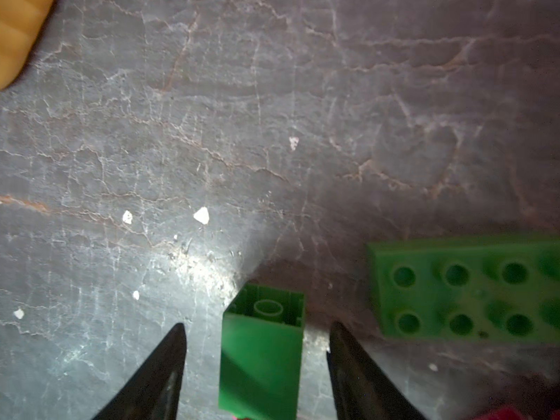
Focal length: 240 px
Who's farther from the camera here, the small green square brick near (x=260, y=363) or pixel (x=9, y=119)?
pixel (x=9, y=119)
